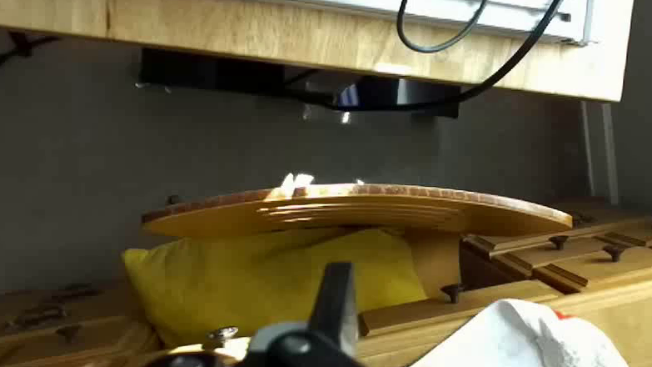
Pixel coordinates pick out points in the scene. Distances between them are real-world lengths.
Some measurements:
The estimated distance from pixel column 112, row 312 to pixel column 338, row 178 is 0.55 m.
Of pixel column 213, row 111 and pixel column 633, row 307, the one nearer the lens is pixel column 633, row 307.
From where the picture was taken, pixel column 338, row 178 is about 1.37 m away.
